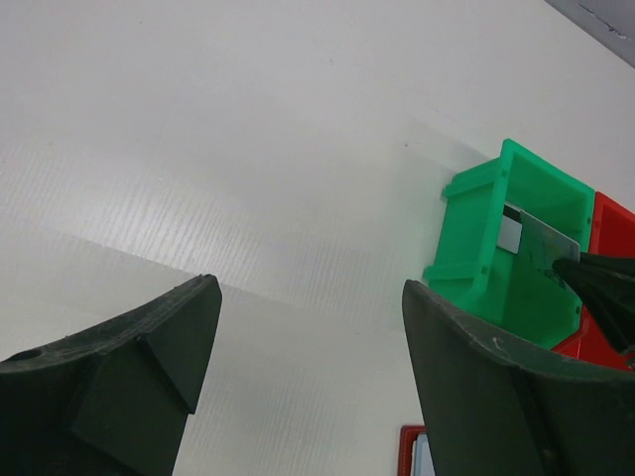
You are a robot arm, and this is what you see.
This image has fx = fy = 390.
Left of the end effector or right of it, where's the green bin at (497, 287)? right
